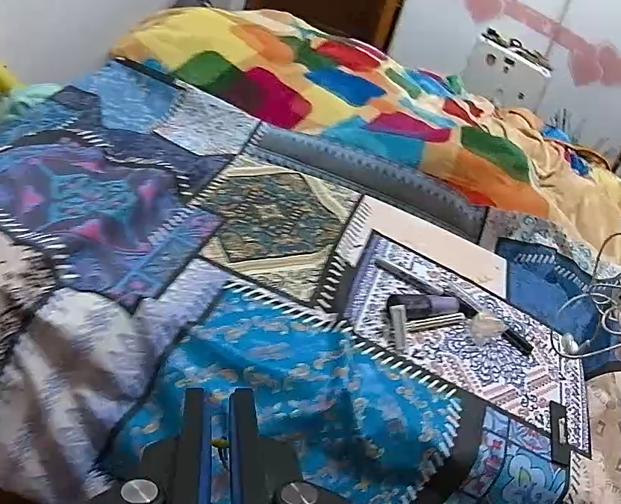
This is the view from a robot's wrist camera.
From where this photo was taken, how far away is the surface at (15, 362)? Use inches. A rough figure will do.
It's 12 inches away.
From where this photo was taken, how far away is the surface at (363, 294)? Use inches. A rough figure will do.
It's 18 inches away.
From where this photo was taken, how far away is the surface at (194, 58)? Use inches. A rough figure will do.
It's 30 inches away.
